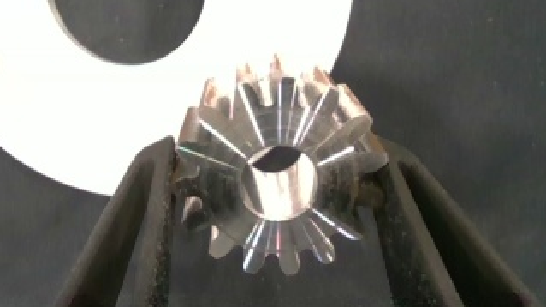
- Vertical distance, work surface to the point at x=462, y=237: 9.6 cm
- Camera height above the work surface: 18.5 cm
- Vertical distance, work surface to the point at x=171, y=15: 0.0 cm
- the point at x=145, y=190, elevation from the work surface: 8.7 cm
